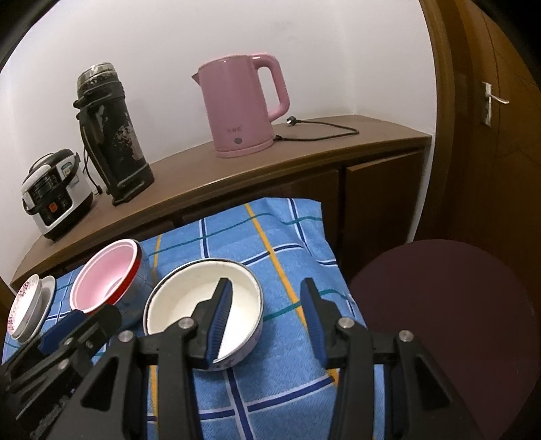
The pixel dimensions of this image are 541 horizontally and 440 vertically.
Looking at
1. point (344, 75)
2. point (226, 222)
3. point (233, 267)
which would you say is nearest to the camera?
point (233, 267)

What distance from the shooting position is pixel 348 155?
38.1 centimetres

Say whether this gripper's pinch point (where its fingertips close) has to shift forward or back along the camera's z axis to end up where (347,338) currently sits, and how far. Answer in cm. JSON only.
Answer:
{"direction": "back", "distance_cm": 6.1}

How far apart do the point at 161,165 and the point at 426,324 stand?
74.7 cm

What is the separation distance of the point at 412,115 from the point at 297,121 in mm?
393

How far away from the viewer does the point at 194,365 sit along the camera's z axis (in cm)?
6.4

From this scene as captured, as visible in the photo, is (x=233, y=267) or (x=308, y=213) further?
(x=308, y=213)

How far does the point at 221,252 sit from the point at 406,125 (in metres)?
0.680

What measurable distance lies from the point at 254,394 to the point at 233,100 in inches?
18.53

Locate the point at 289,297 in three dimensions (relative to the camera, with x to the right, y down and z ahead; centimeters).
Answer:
(2.5, 6.5, 19.5)

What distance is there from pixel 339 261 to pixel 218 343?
20.73 inches

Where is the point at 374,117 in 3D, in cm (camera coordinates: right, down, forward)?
(41.9, -43.4, 62.0)

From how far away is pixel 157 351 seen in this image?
0.209 feet

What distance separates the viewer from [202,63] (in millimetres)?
489

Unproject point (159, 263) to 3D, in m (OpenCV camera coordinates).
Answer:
(-0.148, 0.045, 0.265)

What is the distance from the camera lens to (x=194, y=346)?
0.067 meters

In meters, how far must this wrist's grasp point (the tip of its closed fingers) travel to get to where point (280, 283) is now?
0.085

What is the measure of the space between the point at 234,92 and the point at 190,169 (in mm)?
197

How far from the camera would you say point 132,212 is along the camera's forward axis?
32.6 cm

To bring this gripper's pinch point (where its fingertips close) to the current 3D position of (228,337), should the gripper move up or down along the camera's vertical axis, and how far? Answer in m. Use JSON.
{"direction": "down", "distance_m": 0.060}

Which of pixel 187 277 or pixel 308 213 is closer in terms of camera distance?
pixel 187 277

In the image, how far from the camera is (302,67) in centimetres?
56.9

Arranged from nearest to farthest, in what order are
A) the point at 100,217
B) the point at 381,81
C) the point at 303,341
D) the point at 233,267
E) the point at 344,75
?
the point at 303,341
the point at 233,267
the point at 100,217
the point at 381,81
the point at 344,75

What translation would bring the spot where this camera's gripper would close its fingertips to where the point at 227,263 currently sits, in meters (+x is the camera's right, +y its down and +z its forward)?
(-0.035, -0.007, 0.058)

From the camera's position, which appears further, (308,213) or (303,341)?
(308,213)

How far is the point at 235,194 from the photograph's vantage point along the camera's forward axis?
1.196 ft

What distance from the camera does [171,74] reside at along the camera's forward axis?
480 mm
